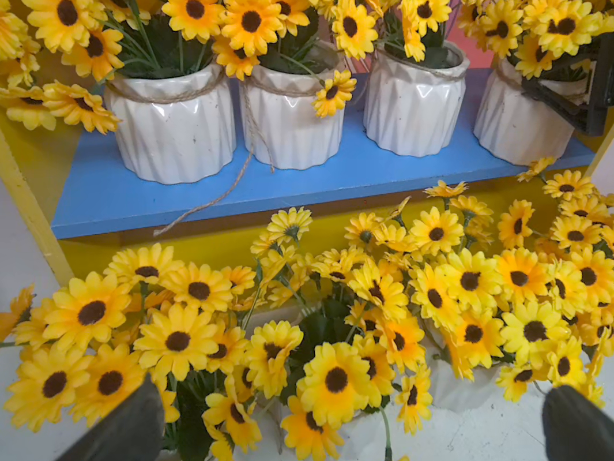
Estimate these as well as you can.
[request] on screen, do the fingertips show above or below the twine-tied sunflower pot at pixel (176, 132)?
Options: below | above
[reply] below
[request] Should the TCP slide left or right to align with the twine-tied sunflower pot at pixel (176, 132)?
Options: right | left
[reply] left
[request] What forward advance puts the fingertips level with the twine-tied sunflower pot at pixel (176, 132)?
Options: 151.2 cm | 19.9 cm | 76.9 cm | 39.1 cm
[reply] 19.9 cm
